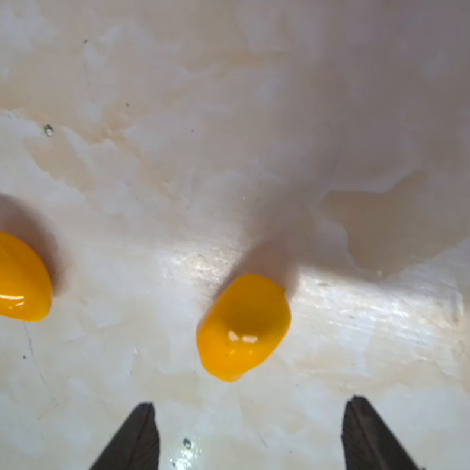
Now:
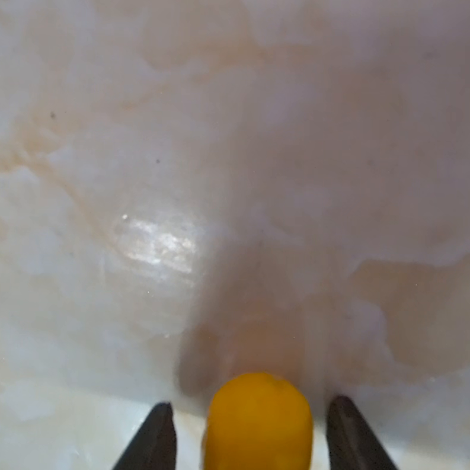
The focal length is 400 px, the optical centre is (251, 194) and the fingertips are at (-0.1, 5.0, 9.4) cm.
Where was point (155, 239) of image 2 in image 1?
[191, 184]
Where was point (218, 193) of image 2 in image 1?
[231, 150]
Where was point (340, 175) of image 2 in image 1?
[308, 133]
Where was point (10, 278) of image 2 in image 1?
[96, 218]
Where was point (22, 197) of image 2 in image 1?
[106, 159]
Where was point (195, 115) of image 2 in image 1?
[215, 98]
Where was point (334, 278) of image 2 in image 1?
[310, 206]
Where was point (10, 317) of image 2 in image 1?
[94, 247]
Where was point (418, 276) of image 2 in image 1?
[366, 201]
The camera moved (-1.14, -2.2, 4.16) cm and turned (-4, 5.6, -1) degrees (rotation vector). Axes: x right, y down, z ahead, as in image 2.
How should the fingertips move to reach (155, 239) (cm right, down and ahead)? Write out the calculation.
Match in image 1: (191, 184)
Lens distortion: small
With the camera's turn undone = (191, 184) rotated by (4, -5.6, 1) degrees = (150, 154)
Parallax in y = 154 - 239 = -85 px
Pixels from centre = 154 - 194 = -40 px
Depth = (focal length · move down - pixels from centre · move ahead) / parallax = (400 · (-2.2) - (-40) · 4.16) / (-85) = (-880 - (-166.4)) / (-85) = -713.6 / (-85) = 8.4 cm
Right of the camera = (x - centre x) · depth / focal length = (155 - 251) · 8.4 / 400 = -2.0 cm
Down from the camera = (y - centre y) · depth / focal length = (239 - 194) · 8.4 / 400 = 0.9 cm
Offset = (right, down, depth) - fingertips = (-2.0, 0.9, 8.4) - (-0.1, 5.0, 9.4) = (-1.9, -4.1, -1.0) cm
Between the fingers? no
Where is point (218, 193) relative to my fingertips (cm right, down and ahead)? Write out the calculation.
Match in image 1: (231, 150)
Lens distortion: small
With the camera's turn undone = (231, 150) rotated by (4, -5.6, 1) degrees = (192, 120)
Parallax in y = 120 - 193 = -73 px
Pixels from centre = 120 - 194 = -74 px
Depth = (focal length · move down - pixels from centre · move ahead) / parallax = (400 · (-2.2) - (-74) · 4.16) / (-73) = (-880 - (-307.84)) / (-73) = -572.16 / (-73) = 7.8 cm
Right of the camera = (x - centre x) · depth / focal length = (218 - 251) · 7.8 / 400 = -0.6 cm
Down from the camera = (y - centre y) · depth / focal length = (193 - 194) · 7.8 / 400 = 0.0 cm
Offset = (right, down, depth) - fingertips = (-0.6, 0.0, 7.8) - (-0.1, 5.0, 9.4) = (-0.5, -5.0, -1.6) cm
Between the fingers? no
